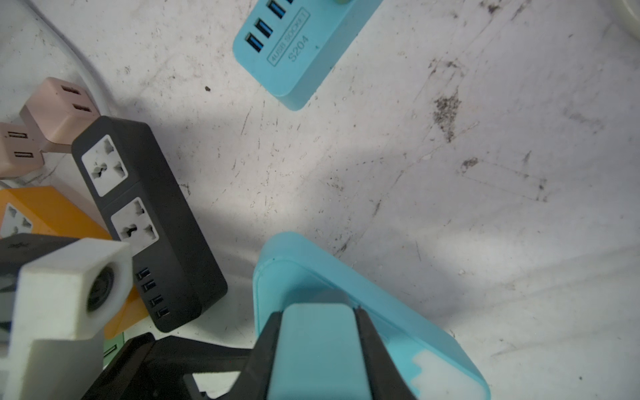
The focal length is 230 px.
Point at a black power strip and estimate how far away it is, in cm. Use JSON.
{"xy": [178, 279], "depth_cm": 16.6}
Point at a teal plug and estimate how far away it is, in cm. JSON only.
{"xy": [294, 38], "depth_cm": 13.2}
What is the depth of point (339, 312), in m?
0.079
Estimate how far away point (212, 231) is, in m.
0.192
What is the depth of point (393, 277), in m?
0.164
